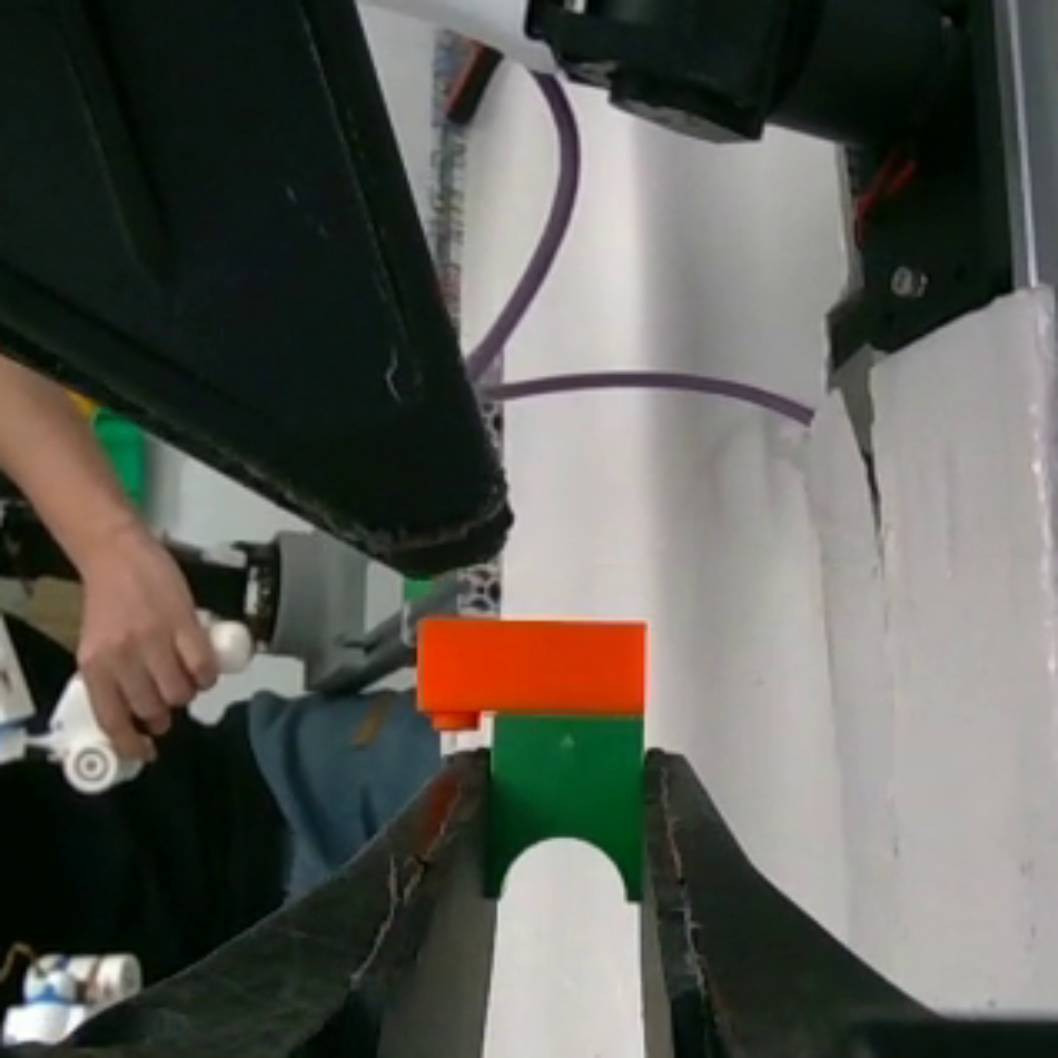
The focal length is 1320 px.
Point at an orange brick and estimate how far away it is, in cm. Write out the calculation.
Pixel: (532, 665)
Endpoints: (418, 674), (645, 674)
Size in pixels = 645 - 418 = 227 px
True size ~ 2.3 cm
Depth = focal length * true size / size in pixels = 1320 * 2.3 / 227 = 13.4 cm
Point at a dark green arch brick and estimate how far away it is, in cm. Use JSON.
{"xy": [565, 789], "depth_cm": 13.1}
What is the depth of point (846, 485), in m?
0.519
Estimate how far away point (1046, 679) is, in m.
0.402
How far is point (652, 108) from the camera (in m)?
0.430
